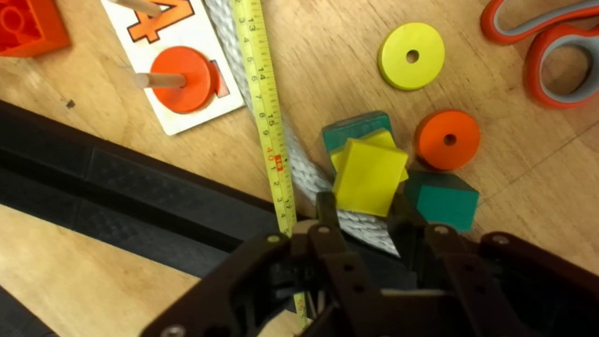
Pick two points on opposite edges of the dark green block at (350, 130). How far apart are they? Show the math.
True size ≈ 3.8 cm
Opposite edges: (323, 140), (389, 118)
Apparent size = sqrt((389 - 323)^2 + (140 - 118)^2) = 70 px
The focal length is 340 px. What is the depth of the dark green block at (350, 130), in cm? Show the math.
Depth = focal length * true size / apparent size = 340 * 3.8 / 70 = 18.5 cm
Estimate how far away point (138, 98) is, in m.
0.221
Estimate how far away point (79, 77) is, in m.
0.221
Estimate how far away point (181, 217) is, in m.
0.226
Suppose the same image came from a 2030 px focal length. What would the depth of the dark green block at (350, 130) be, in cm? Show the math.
Depth = focal length * true size / apparent size = 2030 * 3.8 / 70 = 110.2 cm
